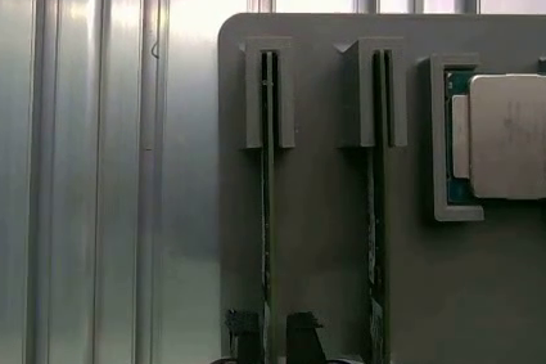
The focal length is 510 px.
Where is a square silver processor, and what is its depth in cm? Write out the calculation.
Position in the image: (522, 116)
Opposite edges: (521, 75), (521, 198)
Size in pixels = 198 - 75 = 123 px
Physical size ≈ 4.3 cm
Distance = focal length · physical size / size in pixels = 510 · 4.3 / 123 = 17.8 cm
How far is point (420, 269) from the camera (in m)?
0.182
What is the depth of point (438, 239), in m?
0.183
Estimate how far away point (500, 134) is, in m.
0.172
